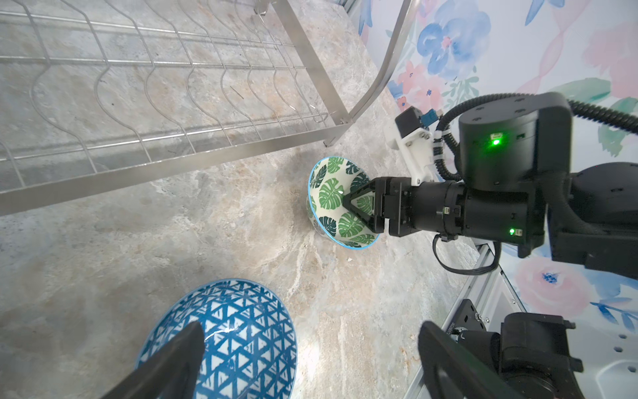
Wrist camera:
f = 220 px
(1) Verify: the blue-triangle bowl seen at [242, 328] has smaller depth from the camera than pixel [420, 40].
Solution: Yes
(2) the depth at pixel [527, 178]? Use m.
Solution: 0.189m
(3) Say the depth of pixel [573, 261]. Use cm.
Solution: 18.3cm
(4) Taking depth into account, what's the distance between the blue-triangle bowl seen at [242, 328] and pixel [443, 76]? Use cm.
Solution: 64.7cm
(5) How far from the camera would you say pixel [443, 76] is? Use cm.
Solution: 54.4cm
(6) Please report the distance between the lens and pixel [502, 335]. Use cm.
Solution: 31.5cm
